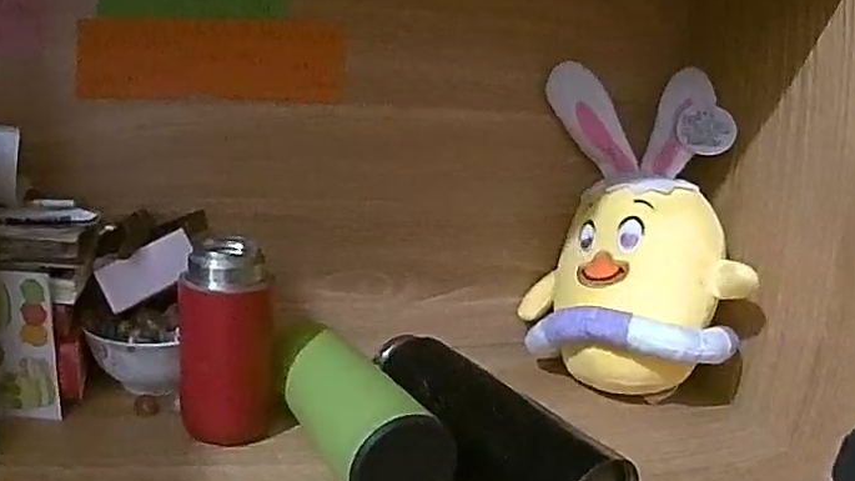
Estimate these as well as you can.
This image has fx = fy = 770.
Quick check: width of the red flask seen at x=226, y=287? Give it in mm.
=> I'd put it at 59 millimeters.
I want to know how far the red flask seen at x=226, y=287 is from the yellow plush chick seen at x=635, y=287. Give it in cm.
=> About 30.4 centimeters, straight-line.
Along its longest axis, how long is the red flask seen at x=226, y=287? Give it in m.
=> Estimated 0.135 meters.
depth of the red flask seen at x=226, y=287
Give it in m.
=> Its depth is about 0.468 meters.
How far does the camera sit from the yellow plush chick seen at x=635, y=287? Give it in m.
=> About 0.540 meters.
